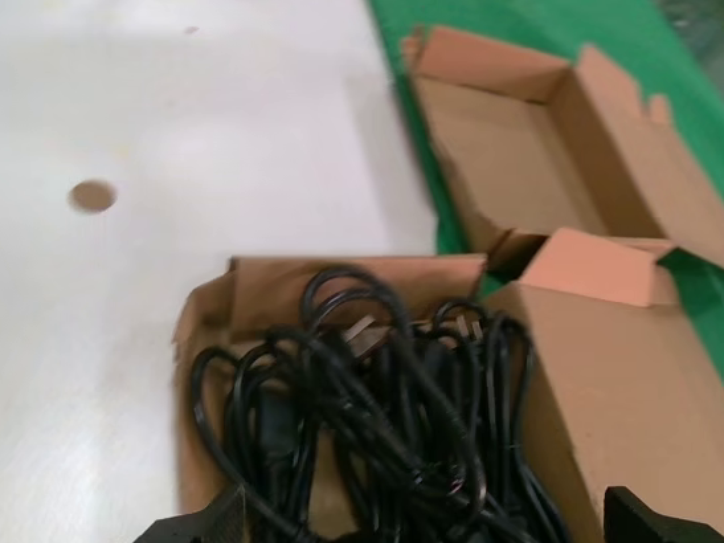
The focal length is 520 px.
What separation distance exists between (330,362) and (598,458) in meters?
0.182

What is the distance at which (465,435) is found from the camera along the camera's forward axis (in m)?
0.251

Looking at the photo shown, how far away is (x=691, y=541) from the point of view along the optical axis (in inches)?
4.19

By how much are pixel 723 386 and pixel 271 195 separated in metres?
0.421

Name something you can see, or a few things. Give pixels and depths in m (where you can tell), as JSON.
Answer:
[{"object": "cords", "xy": [396, 427]}, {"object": "empty box", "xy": [528, 137], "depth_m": 0.546}]

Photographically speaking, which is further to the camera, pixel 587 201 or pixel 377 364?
pixel 587 201

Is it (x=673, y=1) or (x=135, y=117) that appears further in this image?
(x=673, y=1)

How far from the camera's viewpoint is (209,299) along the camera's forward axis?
296 mm

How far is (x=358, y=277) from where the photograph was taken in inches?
12.23

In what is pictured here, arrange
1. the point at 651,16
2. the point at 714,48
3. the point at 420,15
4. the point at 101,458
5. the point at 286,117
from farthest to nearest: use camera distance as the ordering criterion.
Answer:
the point at 714,48 > the point at 651,16 > the point at 420,15 > the point at 286,117 > the point at 101,458

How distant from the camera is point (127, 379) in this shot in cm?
29.5

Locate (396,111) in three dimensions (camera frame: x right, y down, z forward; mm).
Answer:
(34, -154, 502)

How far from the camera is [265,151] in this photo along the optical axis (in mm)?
422

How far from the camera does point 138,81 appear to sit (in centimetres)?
42.1

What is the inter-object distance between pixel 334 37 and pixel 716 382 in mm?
490

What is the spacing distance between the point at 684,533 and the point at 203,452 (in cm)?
20.9

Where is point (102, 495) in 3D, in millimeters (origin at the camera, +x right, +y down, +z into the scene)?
(-130, 113, 261)

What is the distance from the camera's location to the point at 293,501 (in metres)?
0.260
